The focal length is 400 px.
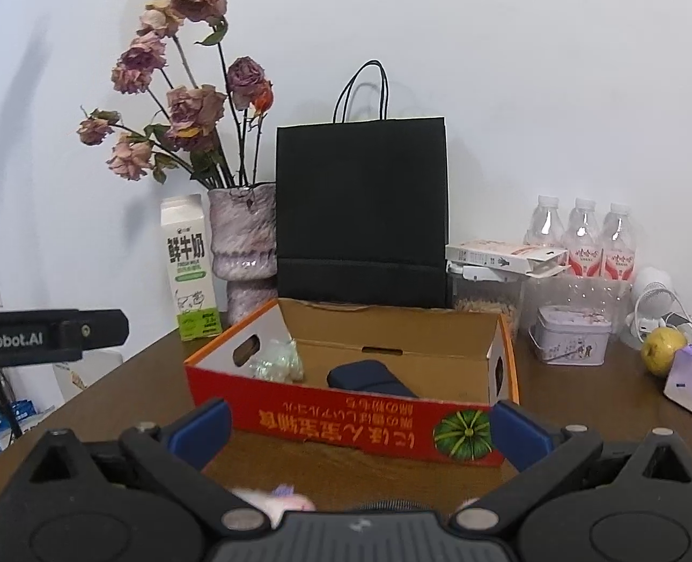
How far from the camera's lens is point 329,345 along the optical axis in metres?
0.583

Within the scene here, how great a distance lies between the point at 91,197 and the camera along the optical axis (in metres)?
0.834

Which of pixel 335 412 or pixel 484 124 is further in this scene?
pixel 484 124

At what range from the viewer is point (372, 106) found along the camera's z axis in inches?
24.00

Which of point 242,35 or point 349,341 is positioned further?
point 242,35

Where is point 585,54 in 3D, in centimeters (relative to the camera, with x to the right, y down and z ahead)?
(37.6, -37.3, 47.9)

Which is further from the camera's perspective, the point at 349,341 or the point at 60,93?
the point at 60,93

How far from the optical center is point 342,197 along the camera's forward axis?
55.3cm

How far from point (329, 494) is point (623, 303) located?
535 mm

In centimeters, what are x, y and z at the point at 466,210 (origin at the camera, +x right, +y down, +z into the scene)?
(19.1, -11.5, 61.3)

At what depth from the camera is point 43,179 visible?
0.882 m

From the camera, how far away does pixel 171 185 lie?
0.756 metres

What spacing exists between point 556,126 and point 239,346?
0.566 m

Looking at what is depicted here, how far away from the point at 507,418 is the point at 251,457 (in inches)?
11.89

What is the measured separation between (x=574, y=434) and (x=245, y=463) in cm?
33.0

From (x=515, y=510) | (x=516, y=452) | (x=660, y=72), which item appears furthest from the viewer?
(x=660, y=72)

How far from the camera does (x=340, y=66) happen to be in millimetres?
604

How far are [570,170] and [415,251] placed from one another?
29.4 centimetres

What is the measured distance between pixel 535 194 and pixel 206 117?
0.500 meters

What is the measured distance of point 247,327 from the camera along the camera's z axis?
50.3cm

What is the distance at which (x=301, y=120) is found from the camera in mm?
648

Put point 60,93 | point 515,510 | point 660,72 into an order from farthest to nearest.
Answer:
point 60,93 > point 660,72 > point 515,510

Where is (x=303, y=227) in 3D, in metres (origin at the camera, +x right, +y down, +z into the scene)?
(-0.062, -0.078, 0.581)
